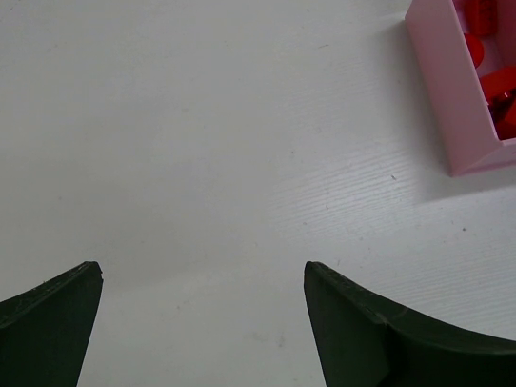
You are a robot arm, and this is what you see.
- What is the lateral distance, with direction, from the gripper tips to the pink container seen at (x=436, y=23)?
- Around 19.1 centimeters right.
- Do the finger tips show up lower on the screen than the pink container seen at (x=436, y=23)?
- Yes.
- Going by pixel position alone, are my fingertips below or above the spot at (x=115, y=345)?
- In the photo, the fingertips are above the spot at (x=115, y=345).
